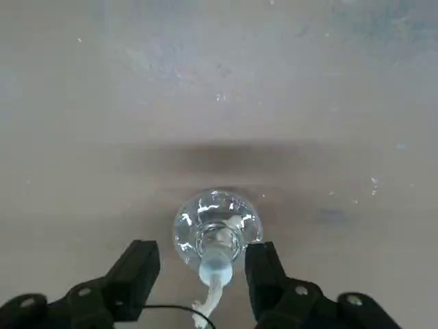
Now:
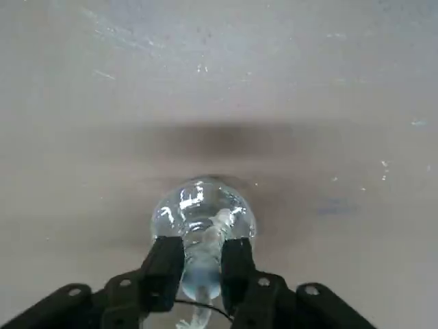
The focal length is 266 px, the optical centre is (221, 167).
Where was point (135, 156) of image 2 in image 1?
[159, 170]
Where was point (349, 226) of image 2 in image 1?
[344, 235]
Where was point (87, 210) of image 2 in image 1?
[114, 216]
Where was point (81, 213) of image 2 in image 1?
[109, 218]
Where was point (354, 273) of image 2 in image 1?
[348, 278]
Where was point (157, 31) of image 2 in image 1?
[183, 67]
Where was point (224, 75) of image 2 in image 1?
[237, 103]
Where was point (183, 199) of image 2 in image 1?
[200, 206]
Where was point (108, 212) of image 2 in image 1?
[133, 218]
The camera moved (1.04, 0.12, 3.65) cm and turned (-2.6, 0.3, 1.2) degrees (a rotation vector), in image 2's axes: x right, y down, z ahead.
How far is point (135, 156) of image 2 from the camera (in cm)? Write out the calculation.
In image 1: (159, 170)
Lens distortion: small
Corrected for the turn = (159, 170) rotated by (2.6, -0.3, -1.2) degrees = (157, 159)
Disparity in x = 157 − 135 = 22 px
Pixels from centre = 157 − 221 = -64 px
Depth = (focal length × move right − pixels from centre × move ahead) / disparity = (266 × 1.04 − (-64) × 3.65) / 22 = (276.64 − (-233.6)) / 22 = 510.24 / 22 = 23.2 cm
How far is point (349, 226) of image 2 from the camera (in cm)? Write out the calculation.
In image 1: (344, 235)
Lens distortion: small
Corrected for the turn = (344, 235) rotated by (2.6, -0.3, -1.2) degrees = (342, 220)
Disparity in x = 342 − 349 = -7 px, too small to triangulate
Estimated depth ≈ 24.2 cm
